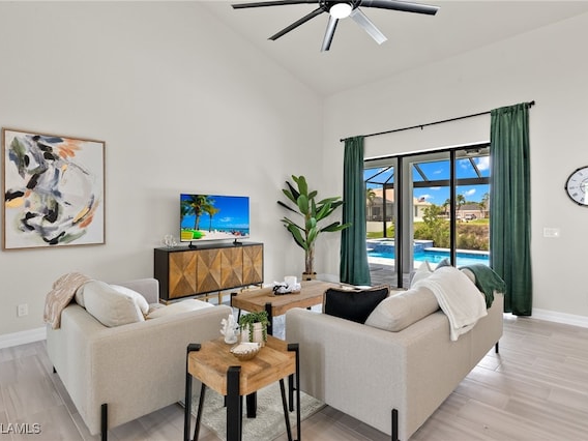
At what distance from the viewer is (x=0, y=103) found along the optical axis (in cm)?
333

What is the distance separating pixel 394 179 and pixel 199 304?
4026 millimetres

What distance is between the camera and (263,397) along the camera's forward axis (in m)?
2.37

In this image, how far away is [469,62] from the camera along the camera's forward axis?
476 cm

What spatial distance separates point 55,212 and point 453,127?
513 centimetres

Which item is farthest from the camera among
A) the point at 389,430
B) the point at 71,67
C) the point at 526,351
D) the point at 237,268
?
the point at 237,268

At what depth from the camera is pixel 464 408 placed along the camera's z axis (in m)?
2.22

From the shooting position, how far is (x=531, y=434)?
1953 millimetres

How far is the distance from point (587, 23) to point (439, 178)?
2.40m

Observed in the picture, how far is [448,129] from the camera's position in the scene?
497 cm

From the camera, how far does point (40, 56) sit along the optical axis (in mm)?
3549

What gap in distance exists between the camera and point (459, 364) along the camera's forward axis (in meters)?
2.18

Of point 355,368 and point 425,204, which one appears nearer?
point 355,368

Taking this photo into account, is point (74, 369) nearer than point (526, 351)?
Yes

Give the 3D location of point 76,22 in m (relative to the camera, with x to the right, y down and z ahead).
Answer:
(-2.37, -2.15, 3.77)

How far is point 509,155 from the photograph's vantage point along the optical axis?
433 cm

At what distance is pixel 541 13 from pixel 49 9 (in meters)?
5.44

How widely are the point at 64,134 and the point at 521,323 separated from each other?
18.2ft

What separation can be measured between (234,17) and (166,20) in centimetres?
97

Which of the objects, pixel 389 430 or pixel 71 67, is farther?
pixel 71 67

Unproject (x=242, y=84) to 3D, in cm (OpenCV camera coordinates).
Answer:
(-80, -213, 537)

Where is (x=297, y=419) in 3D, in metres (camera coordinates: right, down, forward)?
(0.02, 1.08, 1.86)

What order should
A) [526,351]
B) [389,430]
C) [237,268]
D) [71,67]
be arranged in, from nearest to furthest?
[389,430], [526,351], [71,67], [237,268]
